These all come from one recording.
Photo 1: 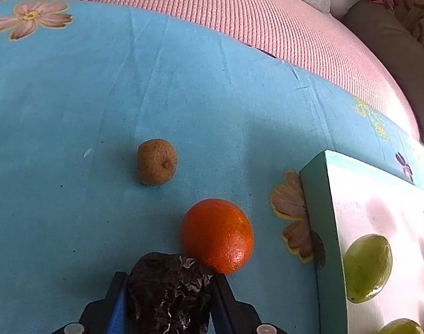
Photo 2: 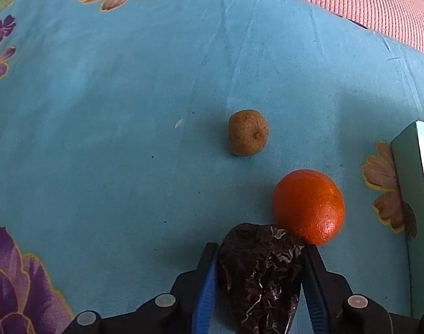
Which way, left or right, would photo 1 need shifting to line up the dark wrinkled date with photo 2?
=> right
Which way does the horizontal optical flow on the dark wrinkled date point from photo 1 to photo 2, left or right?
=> right
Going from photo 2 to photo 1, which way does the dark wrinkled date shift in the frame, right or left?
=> left
